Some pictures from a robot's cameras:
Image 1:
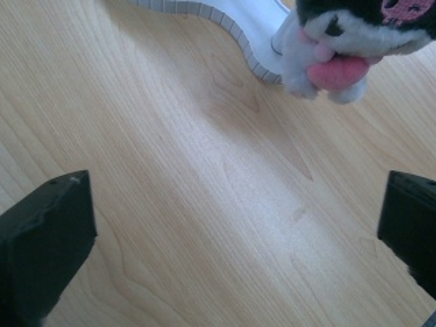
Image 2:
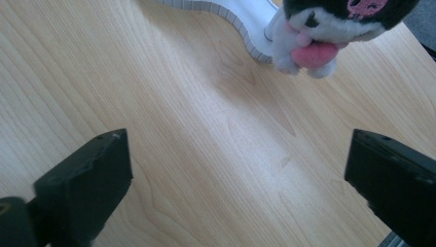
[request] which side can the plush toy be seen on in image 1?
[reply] right
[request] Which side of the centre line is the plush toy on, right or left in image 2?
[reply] right
